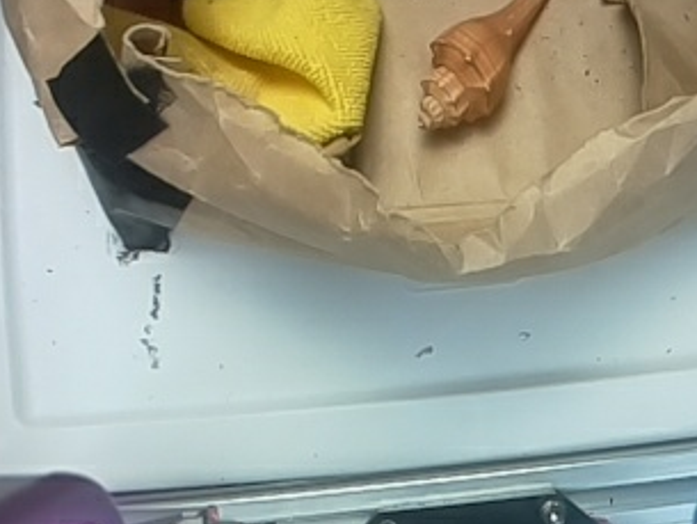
| closer one (the surface at 174,147, the bag at pixel 449,188) | The surface at 174,147 |
| depth of the surface at 522,447 | 281 mm |
| the shell at pixel 483,49 ↔ the bag at pixel 449,188 distance | 55 mm |
